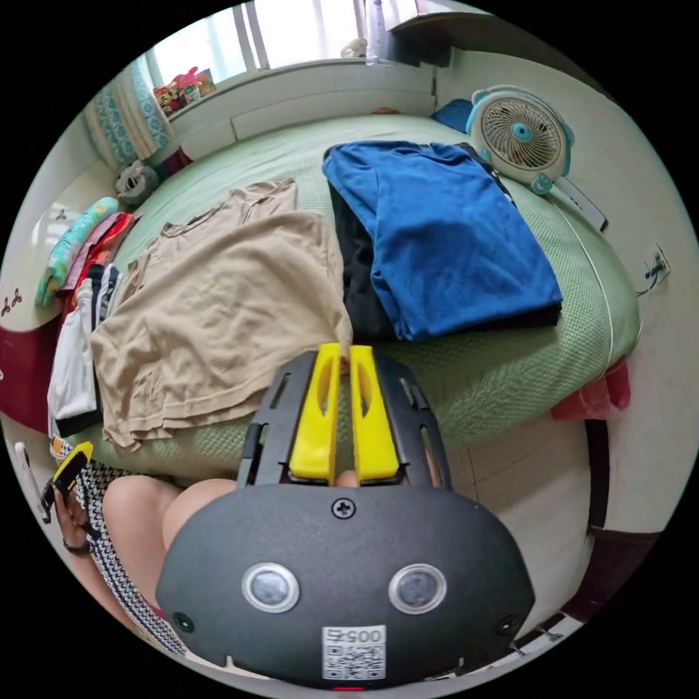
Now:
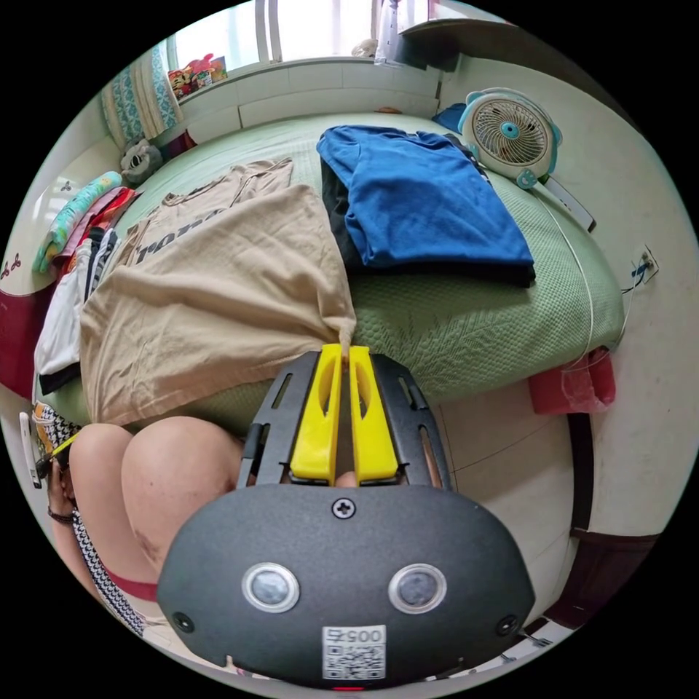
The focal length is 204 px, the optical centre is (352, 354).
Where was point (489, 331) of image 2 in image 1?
[518, 381]
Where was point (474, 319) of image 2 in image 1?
[504, 372]
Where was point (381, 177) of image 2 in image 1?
[409, 223]
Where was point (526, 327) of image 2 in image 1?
[552, 367]
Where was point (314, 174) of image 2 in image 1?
[322, 198]
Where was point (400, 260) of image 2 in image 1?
[437, 334]
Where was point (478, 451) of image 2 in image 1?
[498, 461]
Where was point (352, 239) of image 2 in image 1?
[381, 303]
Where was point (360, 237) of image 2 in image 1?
[390, 302]
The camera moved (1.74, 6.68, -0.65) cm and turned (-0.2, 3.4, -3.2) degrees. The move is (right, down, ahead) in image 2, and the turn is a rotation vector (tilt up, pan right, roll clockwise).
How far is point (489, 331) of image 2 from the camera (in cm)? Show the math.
In image 1: (518, 381)
Lens distortion: too large to triangulate
Depth by eye ≈ 20.5 cm
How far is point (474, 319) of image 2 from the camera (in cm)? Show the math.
In image 1: (504, 372)
Lens distortion: too large to triangulate
Depth by eye ≈ 20.2 cm
